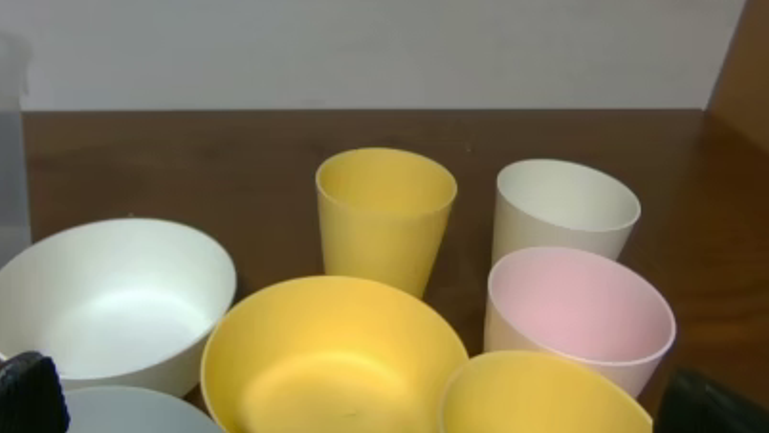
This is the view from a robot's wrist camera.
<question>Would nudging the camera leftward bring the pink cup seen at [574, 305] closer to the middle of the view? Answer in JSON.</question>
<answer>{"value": "no"}</answer>
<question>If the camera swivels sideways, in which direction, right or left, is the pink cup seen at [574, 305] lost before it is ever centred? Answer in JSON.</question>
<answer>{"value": "left"}</answer>
